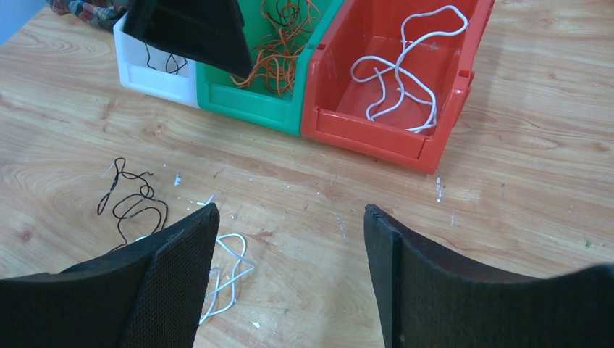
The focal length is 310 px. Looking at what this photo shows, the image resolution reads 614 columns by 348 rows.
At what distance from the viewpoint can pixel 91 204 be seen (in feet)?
1.08

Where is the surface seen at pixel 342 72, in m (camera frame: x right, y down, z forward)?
(0.038, -0.098, 0.306)

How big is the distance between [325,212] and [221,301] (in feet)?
0.37

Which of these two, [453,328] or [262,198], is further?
[262,198]

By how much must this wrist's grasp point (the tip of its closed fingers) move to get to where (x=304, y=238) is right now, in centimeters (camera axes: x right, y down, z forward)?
(0.6, 3.7, 11.9)

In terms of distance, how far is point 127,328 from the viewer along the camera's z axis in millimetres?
73

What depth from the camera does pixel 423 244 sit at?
95 mm

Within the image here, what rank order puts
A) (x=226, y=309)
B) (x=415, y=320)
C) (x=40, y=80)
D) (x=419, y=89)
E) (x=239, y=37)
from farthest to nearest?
(x=40, y=80)
(x=419, y=89)
(x=226, y=309)
(x=239, y=37)
(x=415, y=320)

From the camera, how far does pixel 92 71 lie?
0.45 meters

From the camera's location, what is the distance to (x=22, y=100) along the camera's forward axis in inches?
17.53

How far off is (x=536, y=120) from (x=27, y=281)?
1.141 feet

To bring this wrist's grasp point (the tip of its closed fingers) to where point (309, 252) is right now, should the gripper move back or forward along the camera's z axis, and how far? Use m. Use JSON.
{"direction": "forward", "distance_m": 0.112}

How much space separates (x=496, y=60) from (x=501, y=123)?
0.08 m

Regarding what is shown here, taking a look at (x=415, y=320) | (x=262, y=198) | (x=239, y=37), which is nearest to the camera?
(x=415, y=320)

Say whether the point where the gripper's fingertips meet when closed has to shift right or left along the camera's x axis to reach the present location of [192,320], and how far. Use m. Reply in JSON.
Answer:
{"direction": "left", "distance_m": 0.036}

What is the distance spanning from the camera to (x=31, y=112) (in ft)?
1.40

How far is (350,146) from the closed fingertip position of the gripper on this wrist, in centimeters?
13.4

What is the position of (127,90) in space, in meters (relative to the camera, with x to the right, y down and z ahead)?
(-0.234, -0.108, 0.410)

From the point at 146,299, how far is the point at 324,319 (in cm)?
18.1

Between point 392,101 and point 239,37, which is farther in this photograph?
point 392,101

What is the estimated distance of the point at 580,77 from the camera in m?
0.29

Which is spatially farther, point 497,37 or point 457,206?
point 497,37

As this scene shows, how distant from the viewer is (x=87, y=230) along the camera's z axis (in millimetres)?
316

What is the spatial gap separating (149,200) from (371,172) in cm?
22.5

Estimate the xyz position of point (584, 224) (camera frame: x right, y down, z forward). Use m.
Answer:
(0.210, 0.039, 0.231)

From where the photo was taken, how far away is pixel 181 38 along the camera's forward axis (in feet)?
0.64

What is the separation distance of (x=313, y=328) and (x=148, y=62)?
352mm
